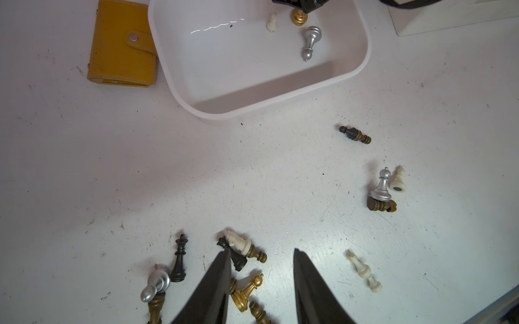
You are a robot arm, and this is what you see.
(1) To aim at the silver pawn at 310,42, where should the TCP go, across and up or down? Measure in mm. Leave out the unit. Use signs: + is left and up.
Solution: -77, 112
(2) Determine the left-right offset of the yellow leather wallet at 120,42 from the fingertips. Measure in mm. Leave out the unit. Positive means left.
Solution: 179
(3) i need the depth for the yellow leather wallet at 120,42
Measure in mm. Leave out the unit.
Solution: 232
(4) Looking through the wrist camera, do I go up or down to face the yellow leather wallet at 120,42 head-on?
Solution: up
